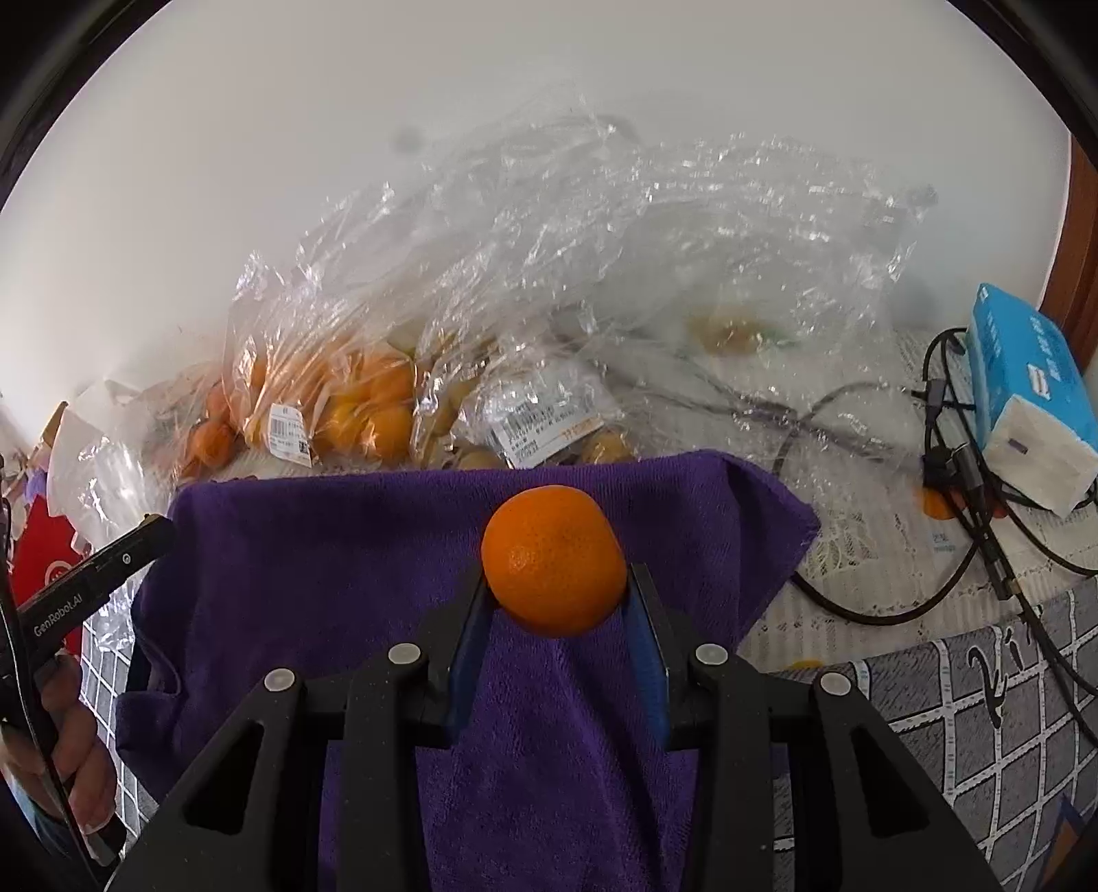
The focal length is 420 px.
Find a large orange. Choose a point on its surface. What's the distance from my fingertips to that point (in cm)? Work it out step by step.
Where the fingertips would meet: pixel (560, 582), depth ~ 12.9 cm
Large orange: pixel (550, 552), depth ~ 9.8 cm
Ahead = object depth - fingertip depth = 9.8 - 12.9 = -3.1 cm
Right of the fingertips ~ -0.3 cm
Down from the fingertips ~ -1.6 cm
Total distance = sqrt(ahead**2 + right**2 + down**2) = sqrt((-3.1)**2 + (-0.3)**2 + (-1.6)**2) = 3.5 cm
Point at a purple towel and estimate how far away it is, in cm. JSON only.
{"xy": [554, 791], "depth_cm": 11.6}
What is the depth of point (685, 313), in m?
0.19
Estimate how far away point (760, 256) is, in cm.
16.2
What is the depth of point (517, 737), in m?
0.13
